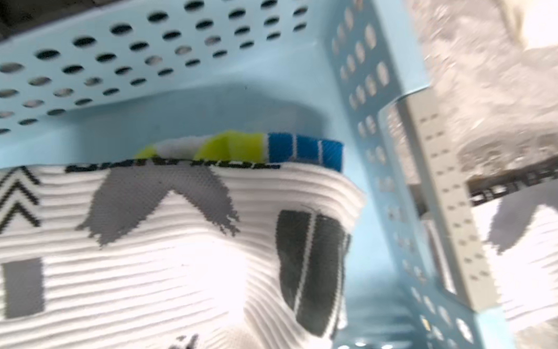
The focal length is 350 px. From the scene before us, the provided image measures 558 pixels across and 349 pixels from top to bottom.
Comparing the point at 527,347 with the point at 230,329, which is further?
the point at 527,347

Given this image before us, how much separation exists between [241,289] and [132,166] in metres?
0.068

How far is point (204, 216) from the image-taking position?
151mm

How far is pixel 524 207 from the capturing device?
0.202 metres

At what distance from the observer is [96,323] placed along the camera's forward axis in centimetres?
14.5

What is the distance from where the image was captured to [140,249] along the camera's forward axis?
151 millimetres

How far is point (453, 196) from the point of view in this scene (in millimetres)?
124

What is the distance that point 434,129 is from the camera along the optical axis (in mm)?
125

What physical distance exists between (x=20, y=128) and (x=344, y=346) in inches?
8.29

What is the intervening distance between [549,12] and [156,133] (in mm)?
243

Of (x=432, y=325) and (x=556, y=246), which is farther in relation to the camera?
(x=556, y=246)

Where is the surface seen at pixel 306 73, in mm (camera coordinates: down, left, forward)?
(-56, -17, 208)

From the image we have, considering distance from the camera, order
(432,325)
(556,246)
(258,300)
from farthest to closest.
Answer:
(556,246), (432,325), (258,300)

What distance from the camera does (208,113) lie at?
8.28 inches

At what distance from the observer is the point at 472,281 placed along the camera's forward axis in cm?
12.3

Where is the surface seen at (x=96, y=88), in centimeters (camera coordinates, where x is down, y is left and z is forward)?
(-3.9, 8.9, 18.2)

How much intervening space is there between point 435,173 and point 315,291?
6.1cm

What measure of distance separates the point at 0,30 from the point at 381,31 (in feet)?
0.408

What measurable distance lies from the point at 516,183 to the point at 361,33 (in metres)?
0.137

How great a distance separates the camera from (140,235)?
0.496 feet

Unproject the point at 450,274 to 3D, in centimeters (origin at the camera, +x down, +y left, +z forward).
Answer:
(3.7, -6.7, 13.2)

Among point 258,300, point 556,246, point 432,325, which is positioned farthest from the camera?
point 556,246

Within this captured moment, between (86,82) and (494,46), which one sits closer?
(86,82)
